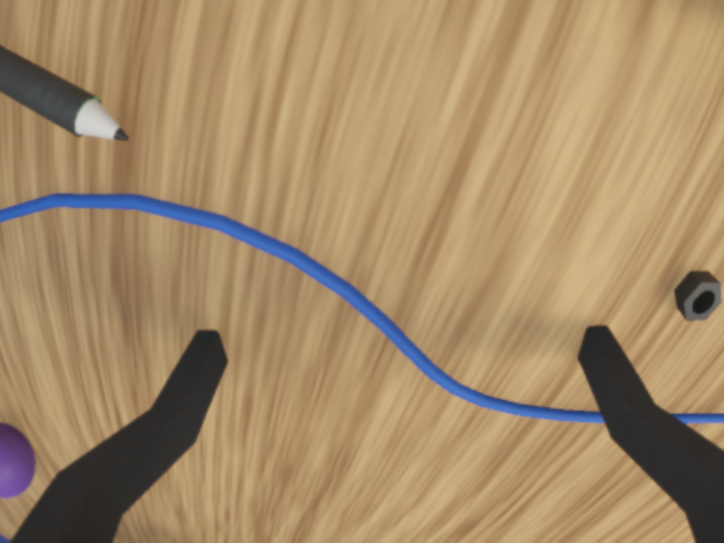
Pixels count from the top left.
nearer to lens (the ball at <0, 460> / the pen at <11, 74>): The pen
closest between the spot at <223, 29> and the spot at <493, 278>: The spot at <223, 29>
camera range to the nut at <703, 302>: 10 centimeters
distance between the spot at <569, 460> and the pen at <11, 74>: 21 centimeters
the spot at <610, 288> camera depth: 11 centimeters
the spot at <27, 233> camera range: 11 centimeters
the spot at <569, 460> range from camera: 15 centimeters
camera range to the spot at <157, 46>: 9 centimeters
